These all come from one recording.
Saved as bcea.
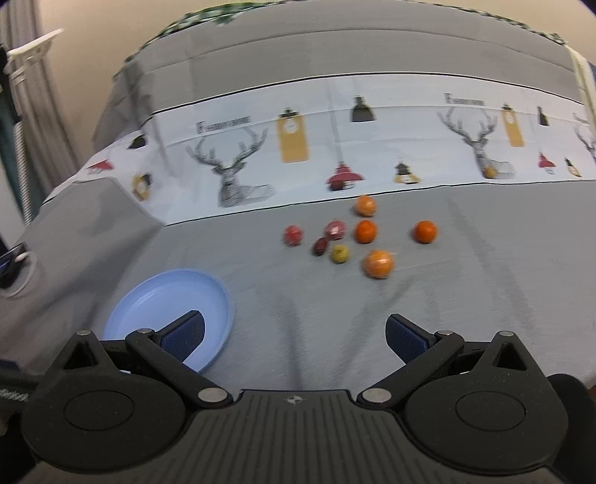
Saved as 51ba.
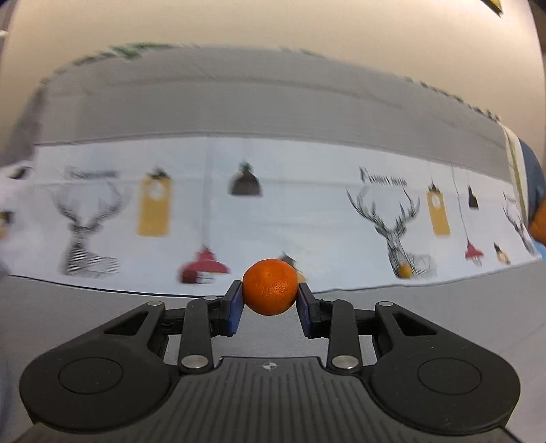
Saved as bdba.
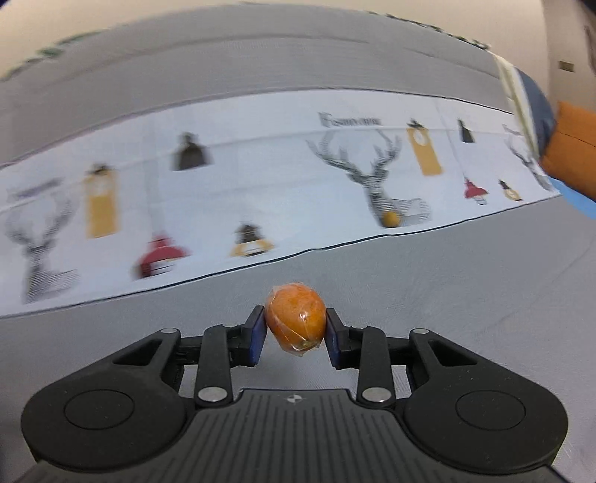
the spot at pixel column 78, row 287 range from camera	12.7 inches
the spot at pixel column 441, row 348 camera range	3.1 inches
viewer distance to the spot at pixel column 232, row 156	16.8 inches
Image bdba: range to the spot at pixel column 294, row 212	17.3 inches
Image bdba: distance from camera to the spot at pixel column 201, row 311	11.5 inches
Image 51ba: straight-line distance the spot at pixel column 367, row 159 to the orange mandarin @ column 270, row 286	18.3 inches
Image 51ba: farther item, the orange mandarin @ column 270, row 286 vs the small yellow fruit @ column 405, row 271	the small yellow fruit
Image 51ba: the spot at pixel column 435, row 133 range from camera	21.7 inches
